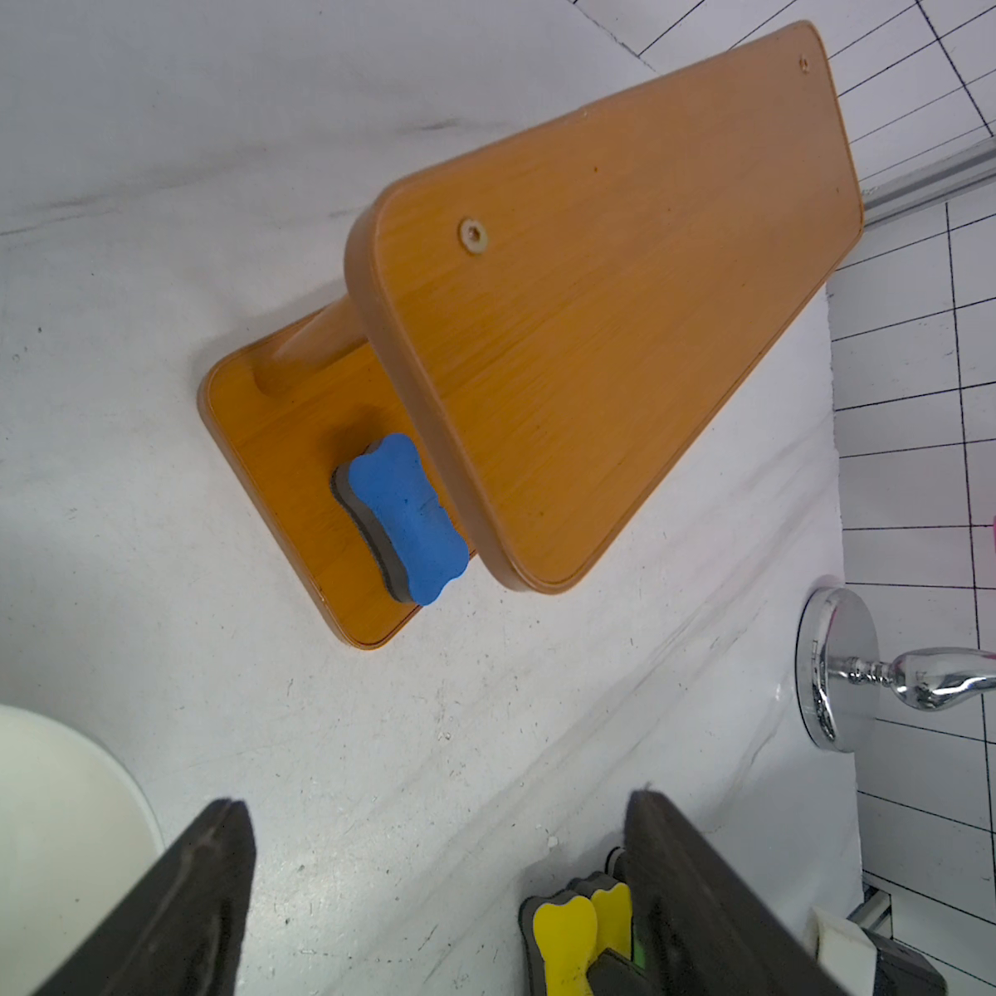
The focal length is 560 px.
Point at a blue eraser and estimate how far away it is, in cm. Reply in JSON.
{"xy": [387, 492], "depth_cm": 24.2}
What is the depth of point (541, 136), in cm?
14.3
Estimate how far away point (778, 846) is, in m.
0.488
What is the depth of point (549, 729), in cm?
33.4
